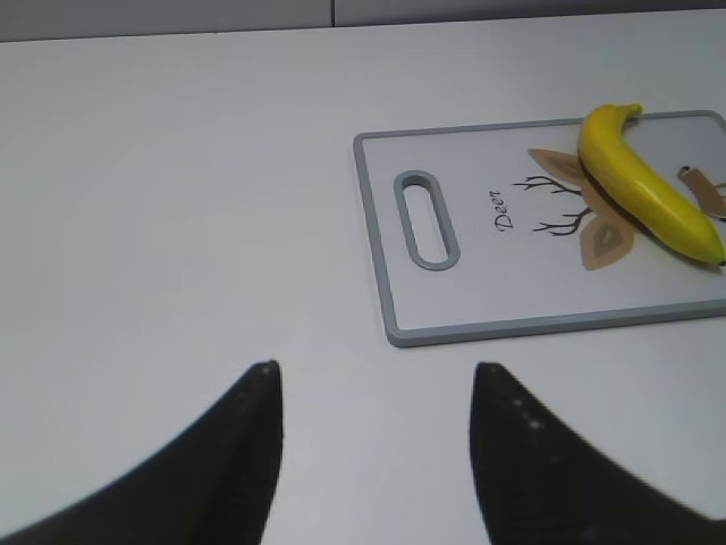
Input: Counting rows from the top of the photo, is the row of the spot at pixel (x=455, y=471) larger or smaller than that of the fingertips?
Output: Larger.
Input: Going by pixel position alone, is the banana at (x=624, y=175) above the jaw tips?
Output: Yep.
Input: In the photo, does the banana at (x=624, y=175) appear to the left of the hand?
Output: Nope.
